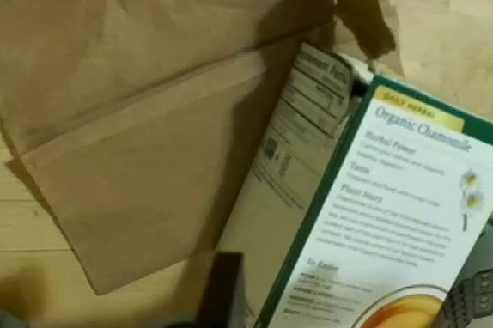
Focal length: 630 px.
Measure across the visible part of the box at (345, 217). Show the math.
Real size ≈ 9.8 cm
Endpoints: (249, 173), (459, 269)
Size in pixels = sqrt((459 - 249)^2 + (269 - 173)^2) = 231 px
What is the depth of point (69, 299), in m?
0.284
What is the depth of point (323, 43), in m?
0.274
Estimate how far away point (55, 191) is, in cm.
26.0
